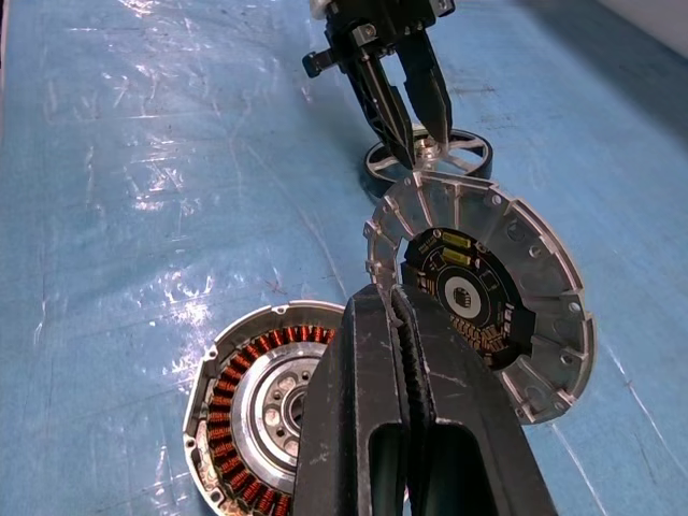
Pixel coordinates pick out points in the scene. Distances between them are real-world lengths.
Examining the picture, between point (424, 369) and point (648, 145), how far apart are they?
46.4cm

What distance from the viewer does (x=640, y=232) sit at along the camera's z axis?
322mm

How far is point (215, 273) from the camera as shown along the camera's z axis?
223 millimetres

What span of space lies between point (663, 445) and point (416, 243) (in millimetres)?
185

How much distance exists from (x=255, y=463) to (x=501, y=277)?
107 mm

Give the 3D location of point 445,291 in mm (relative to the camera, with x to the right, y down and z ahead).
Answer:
(39, 12, 155)

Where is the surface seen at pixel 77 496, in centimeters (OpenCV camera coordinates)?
(-9.6, 8.7, 15.5)

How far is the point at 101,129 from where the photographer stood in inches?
10.82

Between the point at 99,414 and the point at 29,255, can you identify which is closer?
the point at 99,414

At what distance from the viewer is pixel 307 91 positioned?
0.35 m

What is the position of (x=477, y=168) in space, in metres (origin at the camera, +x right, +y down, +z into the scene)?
(0.093, -0.061, 0.282)

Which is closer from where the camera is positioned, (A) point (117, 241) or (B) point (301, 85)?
(A) point (117, 241)

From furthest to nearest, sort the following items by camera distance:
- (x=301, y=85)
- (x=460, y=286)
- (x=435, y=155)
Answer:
(x=301, y=85) → (x=435, y=155) → (x=460, y=286)

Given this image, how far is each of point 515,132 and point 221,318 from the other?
305mm

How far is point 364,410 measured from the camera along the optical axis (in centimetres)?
6.1

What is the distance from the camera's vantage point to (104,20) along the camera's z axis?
0.36m

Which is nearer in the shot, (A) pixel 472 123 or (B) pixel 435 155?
(B) pixel 435 155

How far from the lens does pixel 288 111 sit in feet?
1.06

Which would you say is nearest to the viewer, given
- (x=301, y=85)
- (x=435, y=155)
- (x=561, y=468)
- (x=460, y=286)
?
(x=460, y=286)

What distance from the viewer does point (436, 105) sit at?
0.26 m

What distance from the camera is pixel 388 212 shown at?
0.15 meters

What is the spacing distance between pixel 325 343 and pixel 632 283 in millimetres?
230

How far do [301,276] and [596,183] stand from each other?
0.897 feet
